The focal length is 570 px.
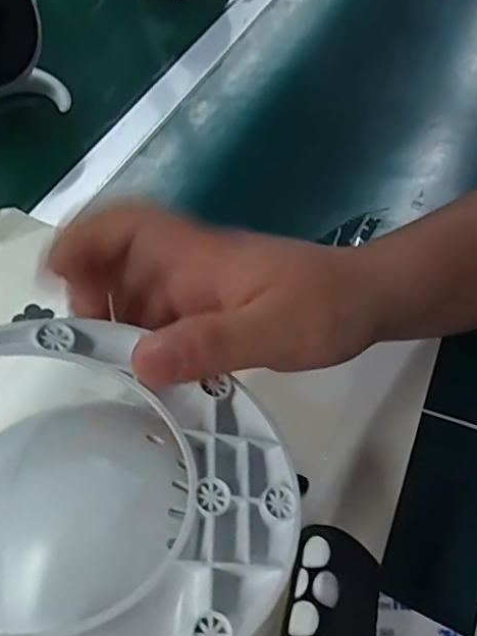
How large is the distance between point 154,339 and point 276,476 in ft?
0.206

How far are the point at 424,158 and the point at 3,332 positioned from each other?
378 mm

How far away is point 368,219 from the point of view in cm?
42.7

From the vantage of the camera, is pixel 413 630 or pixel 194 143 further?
pixel 194 143

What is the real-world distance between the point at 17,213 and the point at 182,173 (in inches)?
5.13

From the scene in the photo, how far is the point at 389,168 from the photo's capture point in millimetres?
451

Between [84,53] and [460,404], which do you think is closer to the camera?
[460,404]

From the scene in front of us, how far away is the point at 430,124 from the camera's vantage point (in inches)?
19.78

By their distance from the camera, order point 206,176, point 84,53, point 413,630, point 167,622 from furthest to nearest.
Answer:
point 84,53
point 206,176
point 413,630
point 167,622

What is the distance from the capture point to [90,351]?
0.199m

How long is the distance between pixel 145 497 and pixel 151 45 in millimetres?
792

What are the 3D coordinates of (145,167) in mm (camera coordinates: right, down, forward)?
(-75, -121, 491)

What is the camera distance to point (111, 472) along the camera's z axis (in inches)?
7.42

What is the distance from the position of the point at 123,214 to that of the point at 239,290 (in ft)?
0.147

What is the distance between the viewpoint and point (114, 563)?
0.572 feet

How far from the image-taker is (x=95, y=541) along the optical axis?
0.577 ft

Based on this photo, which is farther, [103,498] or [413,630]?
[413,630]

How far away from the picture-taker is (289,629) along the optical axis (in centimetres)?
15.4

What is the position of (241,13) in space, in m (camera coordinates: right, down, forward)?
(0.006, -0.379, 0.762)

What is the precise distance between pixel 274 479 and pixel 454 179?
34.7 centimetres

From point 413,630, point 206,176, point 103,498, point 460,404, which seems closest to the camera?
point 103,498

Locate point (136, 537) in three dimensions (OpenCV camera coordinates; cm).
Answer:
(-3.3, 7.2, 18.0)

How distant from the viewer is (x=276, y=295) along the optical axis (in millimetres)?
194
